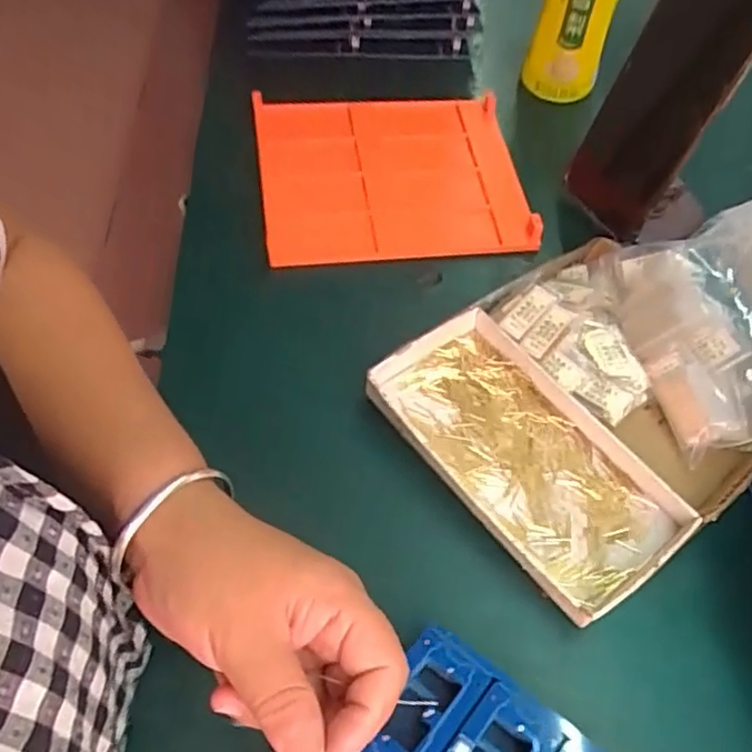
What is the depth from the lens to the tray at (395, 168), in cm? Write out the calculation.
Edge pixels: (264, 233), (540, 217)
Actual span across the line of sight: about 21.6 cm
Span in the image = sqrt((540 - 264)^2 + (233 - 217)^2) = 276 px
Focal length: about 650 px
Distance from the camera = focal length * actual span / span in the image = 650 * 21.6 / 276 = 50.9 cm
